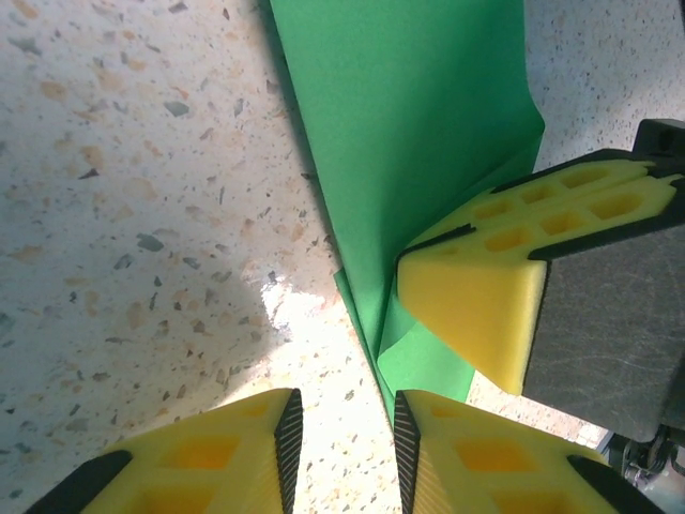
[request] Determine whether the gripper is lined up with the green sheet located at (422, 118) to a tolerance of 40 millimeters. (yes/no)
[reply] No
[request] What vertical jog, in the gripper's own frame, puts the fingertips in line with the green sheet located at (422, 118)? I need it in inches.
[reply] up 2.1
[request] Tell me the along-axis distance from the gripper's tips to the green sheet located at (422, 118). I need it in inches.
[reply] 2.2
